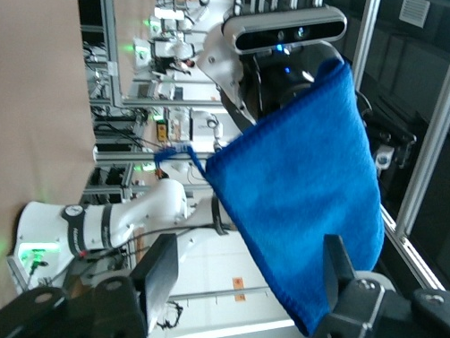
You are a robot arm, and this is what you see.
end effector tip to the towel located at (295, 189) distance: 2.9 inches
